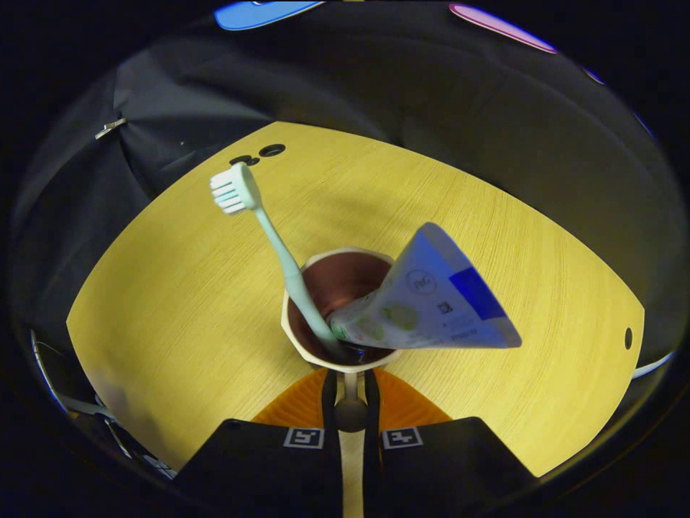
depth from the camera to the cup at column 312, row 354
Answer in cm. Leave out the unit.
11.4
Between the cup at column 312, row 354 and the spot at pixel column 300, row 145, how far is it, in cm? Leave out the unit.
46.1
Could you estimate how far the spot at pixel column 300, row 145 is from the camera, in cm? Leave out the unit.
42.7
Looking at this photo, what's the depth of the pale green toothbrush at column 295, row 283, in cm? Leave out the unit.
11.6
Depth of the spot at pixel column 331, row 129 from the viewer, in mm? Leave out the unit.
440
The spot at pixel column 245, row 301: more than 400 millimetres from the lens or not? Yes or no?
No.
